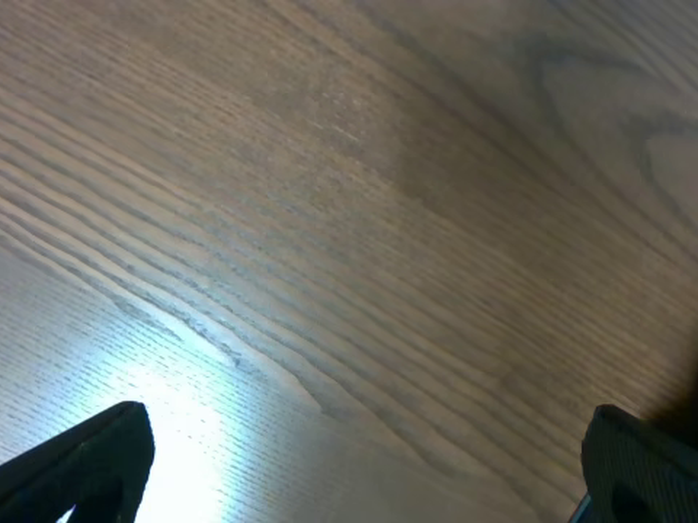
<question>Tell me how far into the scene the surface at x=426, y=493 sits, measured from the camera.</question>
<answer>30.0 cm</answer>
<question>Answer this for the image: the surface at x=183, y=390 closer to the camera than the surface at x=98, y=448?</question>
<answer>no</answer>
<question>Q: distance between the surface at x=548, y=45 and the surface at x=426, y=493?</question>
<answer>29.3 cm</answer>
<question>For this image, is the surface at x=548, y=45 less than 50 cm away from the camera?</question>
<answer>yes</answer>
